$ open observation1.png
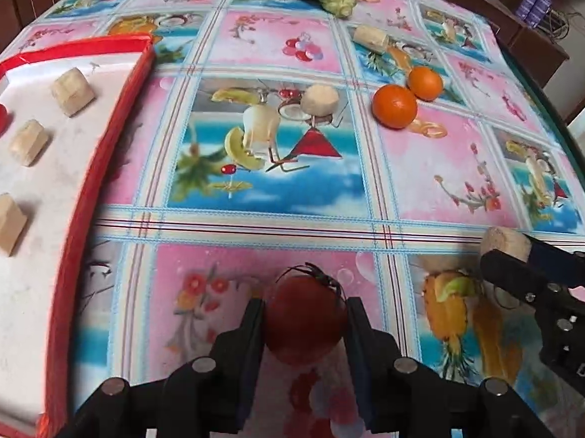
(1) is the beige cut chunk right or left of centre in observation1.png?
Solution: left
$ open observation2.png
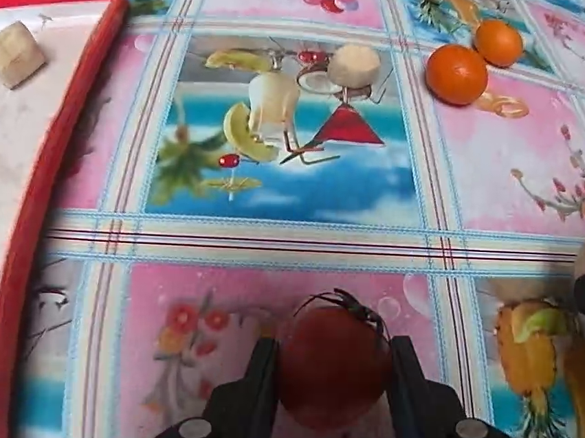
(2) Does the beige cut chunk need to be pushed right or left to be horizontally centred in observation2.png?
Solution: right
